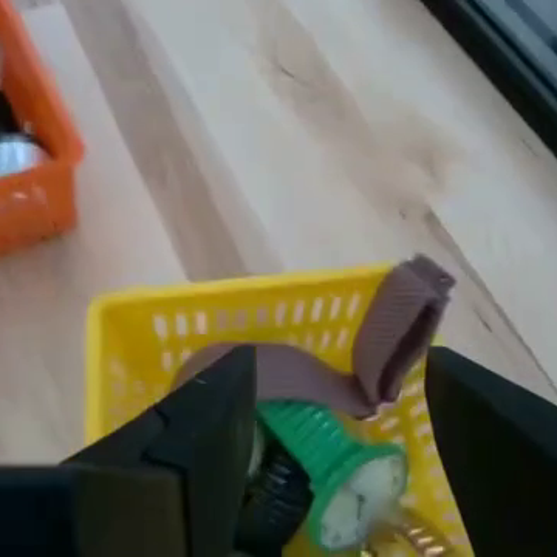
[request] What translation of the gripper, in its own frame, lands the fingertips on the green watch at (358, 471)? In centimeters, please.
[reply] Relative to the jaws and in their own frame, the green watch at (358, 471) is 1.0 centimeters to the right, 6.1 centimeters down and 3.8 centimeters forward.
